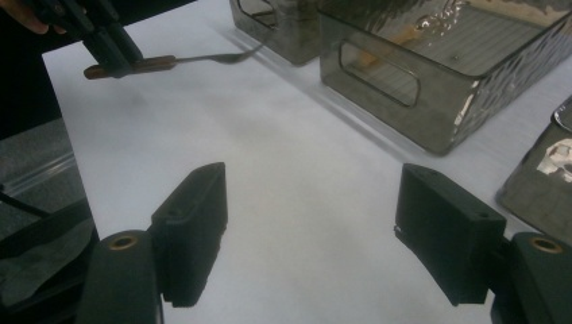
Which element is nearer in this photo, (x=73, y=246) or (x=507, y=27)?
(x=73, y=246)

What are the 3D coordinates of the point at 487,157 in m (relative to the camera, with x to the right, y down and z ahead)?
(0.161, -0.004, 0.231)

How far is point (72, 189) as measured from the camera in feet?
3.505

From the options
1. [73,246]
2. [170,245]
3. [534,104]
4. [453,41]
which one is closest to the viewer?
[170,245]

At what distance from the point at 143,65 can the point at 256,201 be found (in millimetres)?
170

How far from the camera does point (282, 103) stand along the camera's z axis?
30.1cm

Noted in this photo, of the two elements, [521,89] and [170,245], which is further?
[521,89]

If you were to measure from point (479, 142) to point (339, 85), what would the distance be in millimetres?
132

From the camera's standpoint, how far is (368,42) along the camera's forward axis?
0.740 ft

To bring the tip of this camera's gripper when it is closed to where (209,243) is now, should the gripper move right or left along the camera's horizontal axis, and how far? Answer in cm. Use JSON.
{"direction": "left", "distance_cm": 3.0}

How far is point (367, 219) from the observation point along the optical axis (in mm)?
209

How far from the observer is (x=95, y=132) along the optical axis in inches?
11.84

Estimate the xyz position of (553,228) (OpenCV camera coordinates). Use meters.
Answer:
(0.165, 0.041, 0.180)

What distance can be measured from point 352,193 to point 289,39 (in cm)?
18.9

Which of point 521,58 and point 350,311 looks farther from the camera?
point 521,58

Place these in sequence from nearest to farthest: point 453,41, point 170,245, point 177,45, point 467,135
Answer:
point 170,245 → point 467,135 → point 453,41 → point 177,45

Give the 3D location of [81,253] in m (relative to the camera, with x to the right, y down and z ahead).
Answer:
(-0.191, 0.085, 0.273)

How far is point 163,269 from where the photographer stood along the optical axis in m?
0.068

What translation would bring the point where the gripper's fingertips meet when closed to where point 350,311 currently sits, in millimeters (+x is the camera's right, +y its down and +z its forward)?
(29, 82, 60)

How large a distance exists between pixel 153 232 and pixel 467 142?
256mm

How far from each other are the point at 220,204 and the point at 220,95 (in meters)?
0.251

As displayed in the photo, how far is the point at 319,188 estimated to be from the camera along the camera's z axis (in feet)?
0.754

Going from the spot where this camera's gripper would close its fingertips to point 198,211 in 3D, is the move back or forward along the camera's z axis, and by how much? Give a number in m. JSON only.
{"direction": "back", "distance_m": 0.040}

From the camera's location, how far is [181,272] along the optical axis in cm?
6.8

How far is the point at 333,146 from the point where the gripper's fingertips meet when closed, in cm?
14.9

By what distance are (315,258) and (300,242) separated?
0.050 ft

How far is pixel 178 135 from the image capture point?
0.285 meters
